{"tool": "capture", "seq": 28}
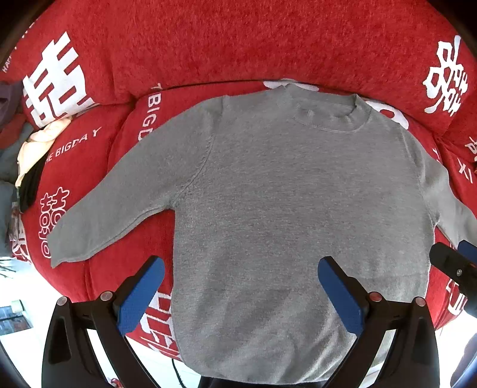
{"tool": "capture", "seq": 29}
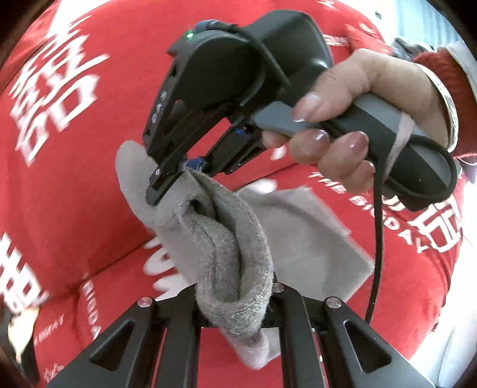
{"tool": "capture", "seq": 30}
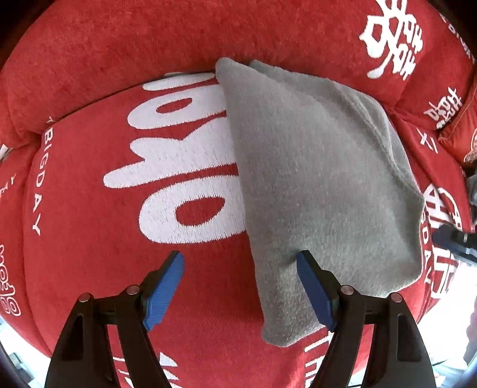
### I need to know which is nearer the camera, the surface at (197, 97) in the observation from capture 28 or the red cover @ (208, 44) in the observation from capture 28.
the red cover @ (208, 44) in the observation from capture 28

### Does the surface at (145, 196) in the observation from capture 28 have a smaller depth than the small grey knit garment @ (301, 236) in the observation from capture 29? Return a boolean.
true

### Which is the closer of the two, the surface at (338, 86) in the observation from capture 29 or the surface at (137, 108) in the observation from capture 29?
the surface at (338, 86) in the observation from capture 29

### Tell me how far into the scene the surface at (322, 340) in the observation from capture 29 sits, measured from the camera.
2.3 inches

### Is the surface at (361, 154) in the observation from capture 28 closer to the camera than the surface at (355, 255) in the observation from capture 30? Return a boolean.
false

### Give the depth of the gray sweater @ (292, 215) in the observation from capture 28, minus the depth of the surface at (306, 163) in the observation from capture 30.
2.9 inches

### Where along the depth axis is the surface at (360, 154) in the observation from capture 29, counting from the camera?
2.7 inches

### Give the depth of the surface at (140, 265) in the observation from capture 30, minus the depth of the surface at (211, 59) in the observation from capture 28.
-2.8 inches

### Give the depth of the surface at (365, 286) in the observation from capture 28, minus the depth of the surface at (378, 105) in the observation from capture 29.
4.6 inches

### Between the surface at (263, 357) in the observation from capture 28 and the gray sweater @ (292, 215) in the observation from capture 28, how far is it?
7.6 inches

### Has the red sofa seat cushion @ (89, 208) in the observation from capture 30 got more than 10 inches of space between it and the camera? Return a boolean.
false

